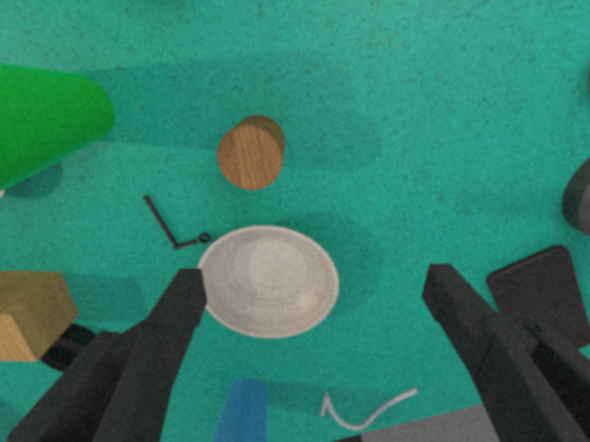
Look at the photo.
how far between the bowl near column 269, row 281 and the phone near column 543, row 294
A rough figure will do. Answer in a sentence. The 3D distance between the bowl near column 269, row 281 and the phone near column 543, row 294 comes to 27 cm.
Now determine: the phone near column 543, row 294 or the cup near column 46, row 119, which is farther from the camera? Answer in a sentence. In terms of distance to the camera, between the phone near column 543, row 294 and the cup near column 46, row 119 the larger belongs to the phone.
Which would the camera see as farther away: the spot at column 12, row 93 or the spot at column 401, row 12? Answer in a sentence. When the spot at column 12, row 93 and the spot at column 401, row 12 are compared by camera distance, the farther is the spot at column 401, row 12.
